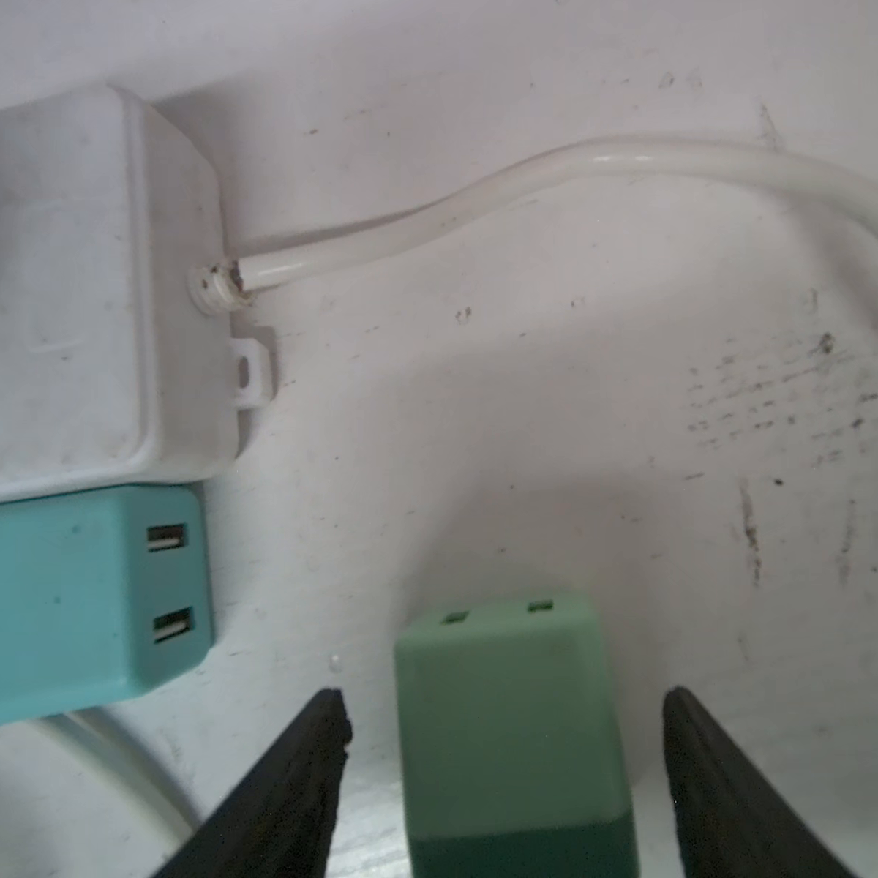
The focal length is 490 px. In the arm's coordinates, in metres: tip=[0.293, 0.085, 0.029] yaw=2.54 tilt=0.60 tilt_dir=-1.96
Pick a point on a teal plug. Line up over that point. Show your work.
Teal plug: pixel (64, 587)
Where the gripper would land: (511, 676)
Offset right in the image ≈ -0.086 m
Offset up in the image ≈ 0.022 m
Image right, in the arm's axes = (cos(yaw), sin(yaw)) = (cos(2.54), sin(2.54)) = (-0.824, 0.566)
Image up, in the arm's axes = (-sin(yaw), cos(yaw)) = (-0.566, -0.824)
Move = offset right * image right + offset up * image up = -0.086 * (-0.824, 0.566) + 0.022 * (-0.566, -0.824) = (0.058, -0.067) m
New position = tip + move = (0.293, 0.085) + (0.058, -0.067) = (0.351, 0.018) m
Length of the move = sqrt(0.058^2 + (-0.067)^2) = 0.089 m
Lined up already (within 0.02 m)? 0.089 >= 0.02, so no
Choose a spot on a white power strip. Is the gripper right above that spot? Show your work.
White power strip: pixel (99, 385)
Where the gripper would land: (511, 676)
Offset right in the image ≈ -0.077 m
Offset up in the image ≈ 0.059 m
Image right, in the arm's axes = (cos(yaw), sin(yaw)) = (cos(2.54), sin(2.54)) = (-0.824, 0.566)
Image up, in the arm's axes = (-sin(yaw), cos(yaw)) = (-0.566, -0.824)
Move = offset right * image right + offset up * image up = -0.077 * (-0.824, 0.566) + 0.059 * (-0.566, -0.824) = (0.030, -0.092) m
New position = tip + move = (0.293, 0.085) + (0.030, -0.092) = (0.323, -0.007) m
Length of the move = sqrt(0.030^2 + (-0.092)^2) = 0.097 m
Lined up (within 0.02 m)? 0.097 >= 0.02, so no
